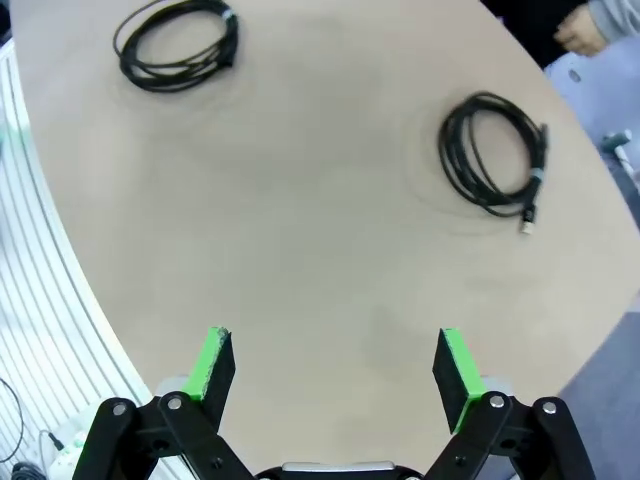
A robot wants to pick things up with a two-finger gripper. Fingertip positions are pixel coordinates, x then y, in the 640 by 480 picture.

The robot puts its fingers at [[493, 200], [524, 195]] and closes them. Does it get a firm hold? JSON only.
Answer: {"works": false, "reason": "too_narrow"}

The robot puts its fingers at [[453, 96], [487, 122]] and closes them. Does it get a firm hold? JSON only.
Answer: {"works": true}

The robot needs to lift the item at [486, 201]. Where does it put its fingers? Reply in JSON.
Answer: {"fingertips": [[452, 99], [476, 128]]}

